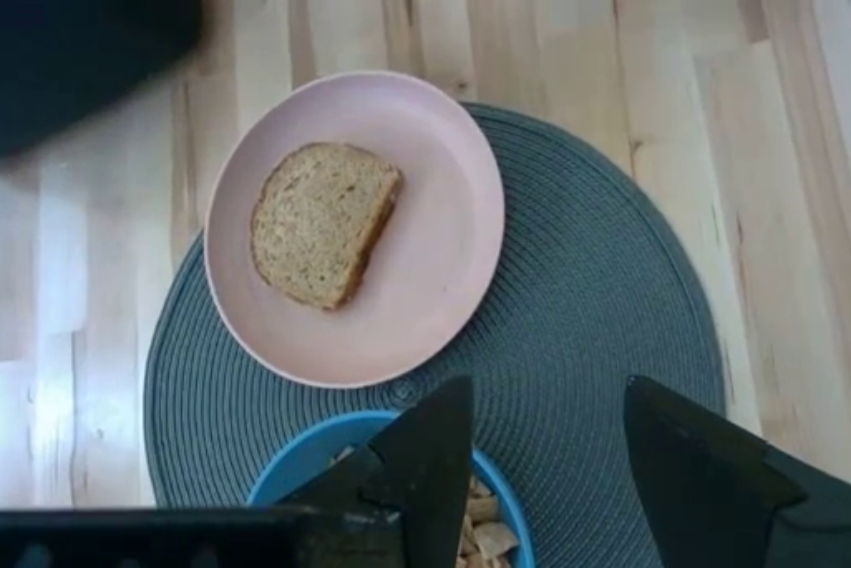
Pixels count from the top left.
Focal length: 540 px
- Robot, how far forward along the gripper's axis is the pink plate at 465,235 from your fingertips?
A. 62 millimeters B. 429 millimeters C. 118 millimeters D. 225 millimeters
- D
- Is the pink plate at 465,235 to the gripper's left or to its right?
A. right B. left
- B
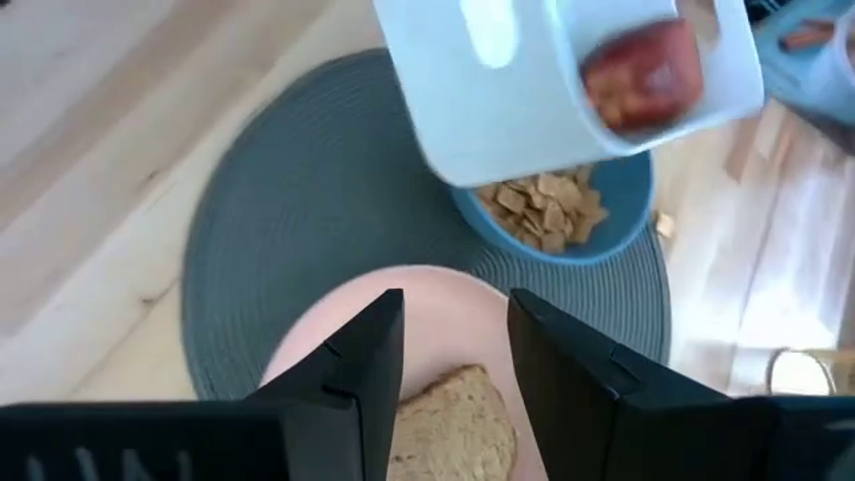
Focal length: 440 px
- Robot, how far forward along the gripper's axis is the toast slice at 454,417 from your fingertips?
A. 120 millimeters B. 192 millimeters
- A
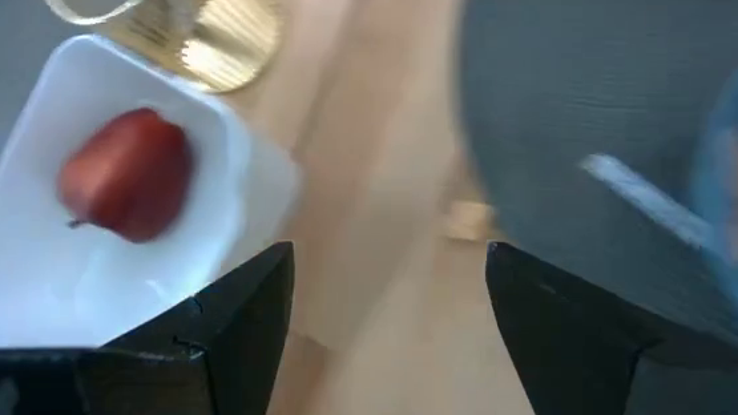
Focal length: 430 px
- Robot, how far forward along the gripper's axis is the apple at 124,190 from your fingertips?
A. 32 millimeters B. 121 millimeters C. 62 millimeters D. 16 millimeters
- B
